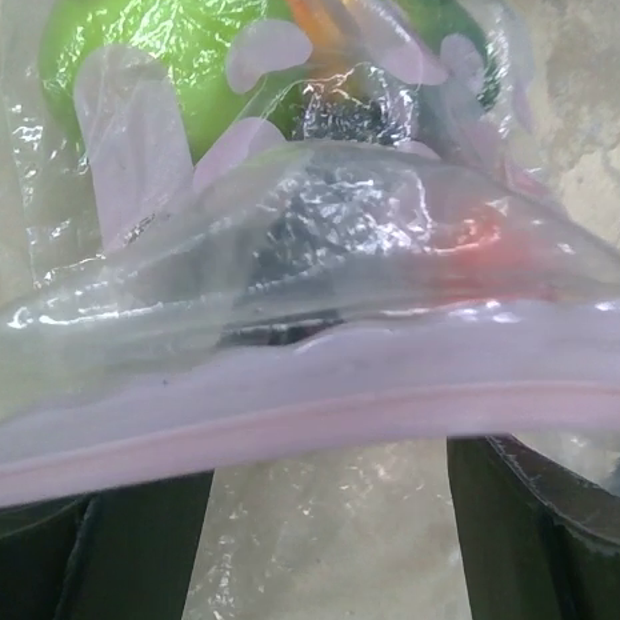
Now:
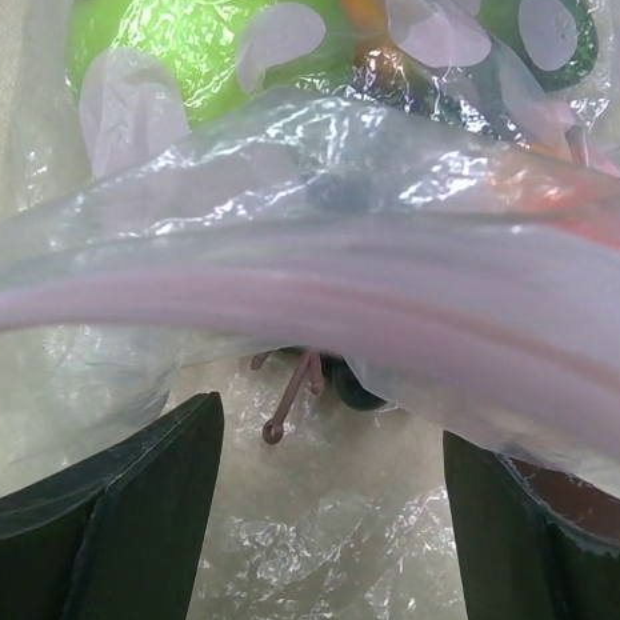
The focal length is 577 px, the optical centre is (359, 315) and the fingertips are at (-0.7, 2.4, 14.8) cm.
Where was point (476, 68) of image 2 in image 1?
[430, 88]
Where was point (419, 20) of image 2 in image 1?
[394, 44]
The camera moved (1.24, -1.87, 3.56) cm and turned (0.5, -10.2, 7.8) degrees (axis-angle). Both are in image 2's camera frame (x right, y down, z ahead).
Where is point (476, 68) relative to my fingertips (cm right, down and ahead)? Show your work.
Match in image 1: (430, 88)
Lens distortion: too large to triangulate
Depth ≈ 14.9 cm
Right of the camera = (x − centre x) × depth / focal length = (476 − 359) × 14.9 / 577 = 3.0 cm
Down from the camera = (y − centre y) × depth / focal length = (68 − 315) × 14.9 / 577 = -6.4 cm
Offset = (right, down, depth) − fingertips = (3.0, -6.4, 14.9) − (-0.7, 2.4, 14.8) = (3.7, -8.8, 0.1) cm
Would the fingertips close on that exact spot? no
